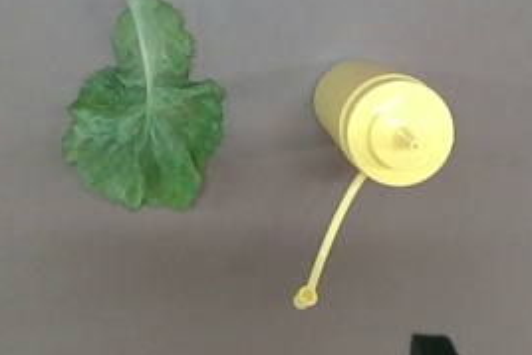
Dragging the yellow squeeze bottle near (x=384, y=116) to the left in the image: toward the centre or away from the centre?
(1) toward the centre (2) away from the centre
(1) toward the centre

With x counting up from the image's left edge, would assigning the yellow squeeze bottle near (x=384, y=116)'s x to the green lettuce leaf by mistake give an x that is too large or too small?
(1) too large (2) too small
(1) too large

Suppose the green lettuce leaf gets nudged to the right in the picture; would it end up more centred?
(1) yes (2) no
(1) yes

